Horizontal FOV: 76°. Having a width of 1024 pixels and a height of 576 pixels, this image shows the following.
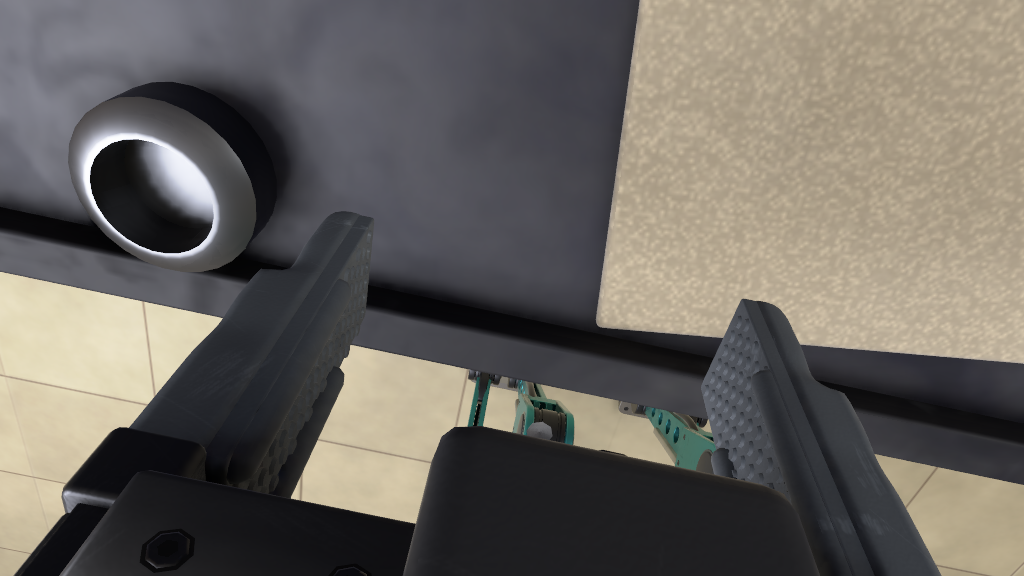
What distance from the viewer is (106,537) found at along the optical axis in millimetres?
64

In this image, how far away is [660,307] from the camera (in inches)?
8.49

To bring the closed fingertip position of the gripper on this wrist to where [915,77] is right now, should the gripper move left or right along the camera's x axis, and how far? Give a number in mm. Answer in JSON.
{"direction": "right", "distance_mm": 97}

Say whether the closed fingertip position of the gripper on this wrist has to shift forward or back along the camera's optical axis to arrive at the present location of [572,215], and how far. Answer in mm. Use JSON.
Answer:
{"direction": "forward", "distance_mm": 48}

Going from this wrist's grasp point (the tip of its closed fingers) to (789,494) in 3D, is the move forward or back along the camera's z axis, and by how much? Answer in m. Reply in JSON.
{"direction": "back", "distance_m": 0.052}

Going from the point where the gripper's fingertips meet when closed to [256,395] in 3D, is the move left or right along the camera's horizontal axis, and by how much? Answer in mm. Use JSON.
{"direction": "left", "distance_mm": 46}

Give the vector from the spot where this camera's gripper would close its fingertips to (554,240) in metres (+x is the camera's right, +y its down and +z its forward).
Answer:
(0.005, -0.020, 0.053)

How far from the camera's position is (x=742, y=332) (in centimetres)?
14.7

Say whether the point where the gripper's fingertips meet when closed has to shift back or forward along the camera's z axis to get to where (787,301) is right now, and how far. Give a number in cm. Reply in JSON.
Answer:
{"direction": "forward", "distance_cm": 5.2}

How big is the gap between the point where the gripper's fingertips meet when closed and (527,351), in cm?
6.3

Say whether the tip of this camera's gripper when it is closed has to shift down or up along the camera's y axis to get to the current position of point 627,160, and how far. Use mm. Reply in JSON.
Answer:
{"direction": "up", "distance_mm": 41}

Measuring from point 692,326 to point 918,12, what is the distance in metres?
0.11

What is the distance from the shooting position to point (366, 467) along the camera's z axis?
1366mm

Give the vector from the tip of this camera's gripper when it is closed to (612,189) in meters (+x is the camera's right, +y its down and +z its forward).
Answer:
(0.022, -0.034, 0.043)

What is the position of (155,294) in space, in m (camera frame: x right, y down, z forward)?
(-0.118, 0.002, 0.219)

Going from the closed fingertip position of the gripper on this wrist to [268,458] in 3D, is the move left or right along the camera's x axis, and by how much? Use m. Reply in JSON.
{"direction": "left", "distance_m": 0.047}

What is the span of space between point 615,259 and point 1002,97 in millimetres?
110

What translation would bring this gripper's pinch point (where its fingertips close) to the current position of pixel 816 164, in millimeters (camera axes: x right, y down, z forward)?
(78, -39, 28)

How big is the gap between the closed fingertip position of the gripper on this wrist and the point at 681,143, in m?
0.07

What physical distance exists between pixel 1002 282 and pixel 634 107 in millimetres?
127
